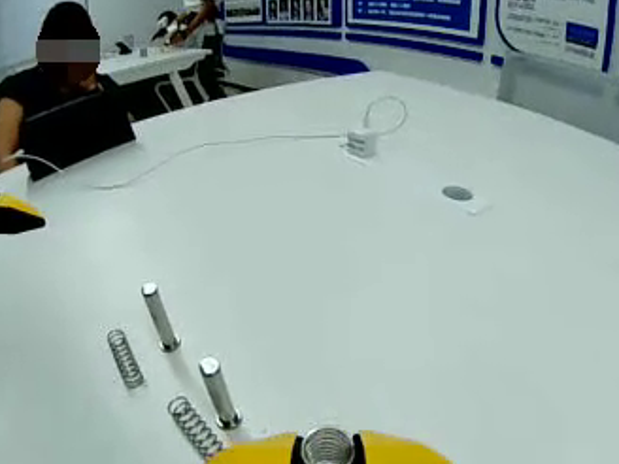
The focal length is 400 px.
the spot at 489,297 vs the spot at 29,436, which is further away spot at 489,297
Which is at a greater distance from the camera, the spot at 8,293 or the spot at 48,114? spot at 48,114
Let me know the depth of the spot at 540,329. (Unit: inches) Round it. Just the number. 11
Please determine how far apart the spot at 489,297 and the spot at 457,136 are. (Unit: inches) Round it. Just the number. 17
Farther one, the spot at 42,295 or the spot at 457,136? spot at 457,136
